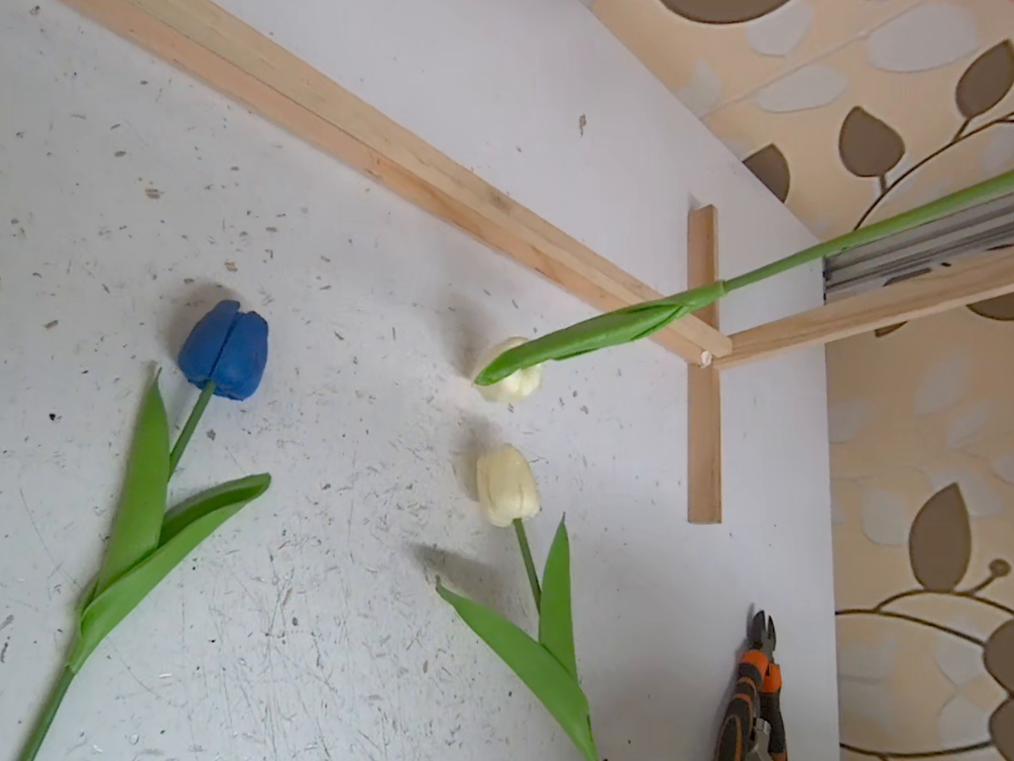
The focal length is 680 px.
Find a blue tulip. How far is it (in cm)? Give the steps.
Position in the image: (227, 348)
Edges: (210, 385), (248, 310)
Size in the image = √((248 − 210)² + (385 − 310)²) = 84 px
Physical size ≈ 3.7 cm
Depth = focal length × physical size ÷ size in the image = 680 × 3.7 ÷ 84 = 30.0 cm
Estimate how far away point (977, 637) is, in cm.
69.1
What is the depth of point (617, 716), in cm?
47.7
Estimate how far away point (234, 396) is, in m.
0.316
